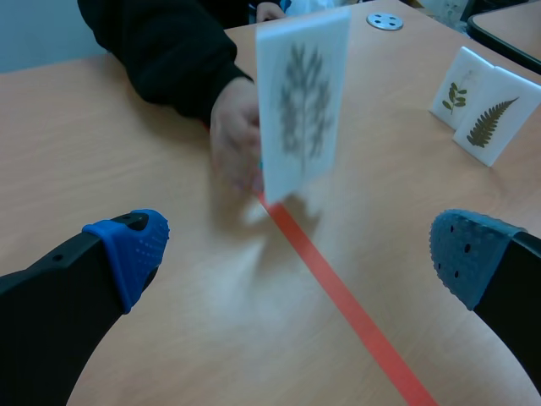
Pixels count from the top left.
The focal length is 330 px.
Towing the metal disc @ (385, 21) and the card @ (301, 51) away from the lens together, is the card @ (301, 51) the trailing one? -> yes
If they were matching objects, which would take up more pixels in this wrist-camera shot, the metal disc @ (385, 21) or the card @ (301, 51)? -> the card
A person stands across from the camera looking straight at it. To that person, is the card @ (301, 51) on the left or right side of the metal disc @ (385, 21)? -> right
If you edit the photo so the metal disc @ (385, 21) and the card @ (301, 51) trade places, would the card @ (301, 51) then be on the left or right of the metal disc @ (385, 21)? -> right
